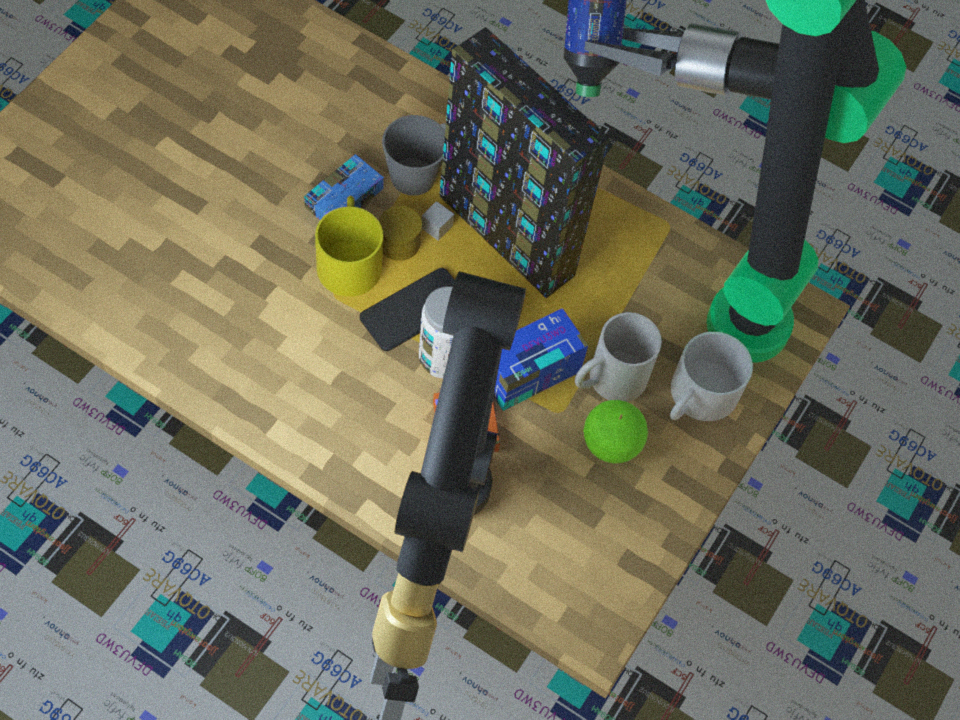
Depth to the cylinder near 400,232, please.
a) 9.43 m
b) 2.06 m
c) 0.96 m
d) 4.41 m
b
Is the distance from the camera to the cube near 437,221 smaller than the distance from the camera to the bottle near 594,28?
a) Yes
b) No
b
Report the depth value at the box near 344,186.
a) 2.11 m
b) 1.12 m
a
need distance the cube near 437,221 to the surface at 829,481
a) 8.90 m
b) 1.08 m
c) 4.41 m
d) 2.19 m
b
